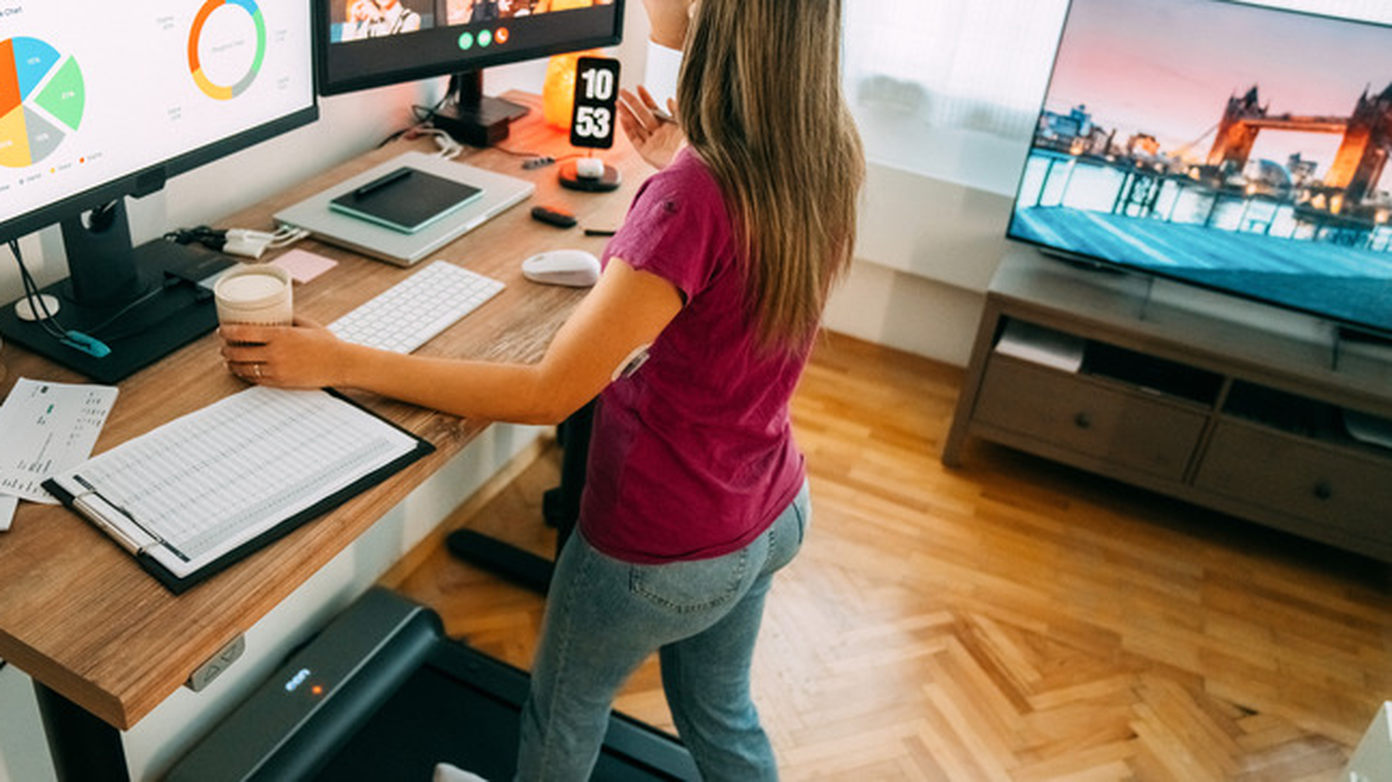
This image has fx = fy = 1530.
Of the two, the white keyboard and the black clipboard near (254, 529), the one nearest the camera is the black clipboard.
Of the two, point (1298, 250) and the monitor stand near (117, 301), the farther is point (1298, 250).
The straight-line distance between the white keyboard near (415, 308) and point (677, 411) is 0.37m.
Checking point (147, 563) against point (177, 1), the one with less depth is point (147, 563).
